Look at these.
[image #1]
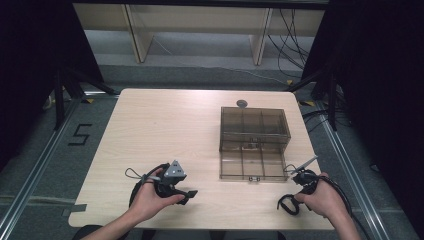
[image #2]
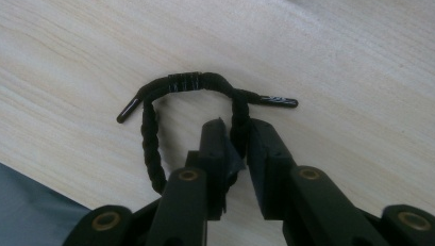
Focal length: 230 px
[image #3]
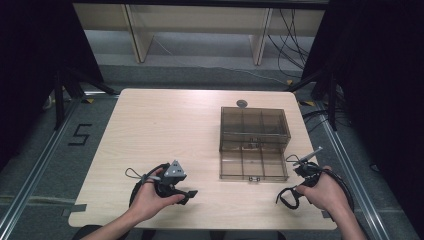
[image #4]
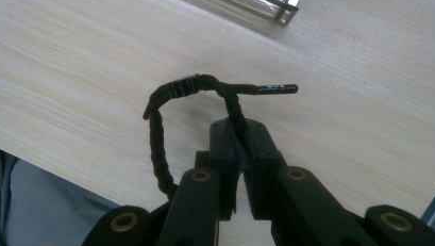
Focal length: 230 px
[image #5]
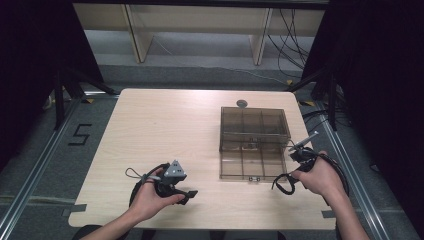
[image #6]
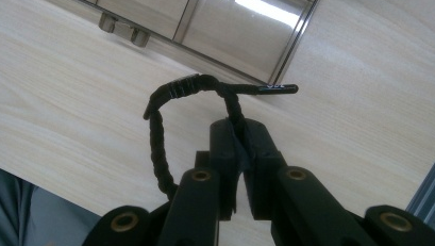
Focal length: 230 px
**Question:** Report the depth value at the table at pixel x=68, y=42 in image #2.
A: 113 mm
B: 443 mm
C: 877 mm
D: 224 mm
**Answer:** A

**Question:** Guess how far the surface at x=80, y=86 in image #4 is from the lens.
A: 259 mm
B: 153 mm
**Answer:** B

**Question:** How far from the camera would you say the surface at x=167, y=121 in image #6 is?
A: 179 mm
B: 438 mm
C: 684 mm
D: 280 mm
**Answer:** A

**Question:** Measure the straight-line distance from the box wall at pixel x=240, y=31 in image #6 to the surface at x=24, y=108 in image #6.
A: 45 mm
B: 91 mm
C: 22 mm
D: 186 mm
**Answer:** D

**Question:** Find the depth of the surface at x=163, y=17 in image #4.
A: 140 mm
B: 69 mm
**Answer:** A

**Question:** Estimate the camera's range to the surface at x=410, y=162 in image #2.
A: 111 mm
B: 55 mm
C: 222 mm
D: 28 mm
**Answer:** A

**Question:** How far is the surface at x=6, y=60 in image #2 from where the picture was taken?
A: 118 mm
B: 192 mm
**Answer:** A

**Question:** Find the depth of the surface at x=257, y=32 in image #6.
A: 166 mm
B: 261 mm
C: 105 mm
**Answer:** A

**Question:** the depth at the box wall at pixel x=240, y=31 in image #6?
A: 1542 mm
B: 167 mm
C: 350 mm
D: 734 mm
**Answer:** B

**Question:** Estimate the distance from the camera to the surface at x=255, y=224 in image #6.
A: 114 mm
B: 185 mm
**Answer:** B

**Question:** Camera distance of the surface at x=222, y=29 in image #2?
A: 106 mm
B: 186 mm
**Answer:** A

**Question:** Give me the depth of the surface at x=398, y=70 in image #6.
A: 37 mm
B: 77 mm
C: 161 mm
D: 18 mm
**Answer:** C

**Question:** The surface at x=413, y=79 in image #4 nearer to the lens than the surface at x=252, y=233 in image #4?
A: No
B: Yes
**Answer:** B

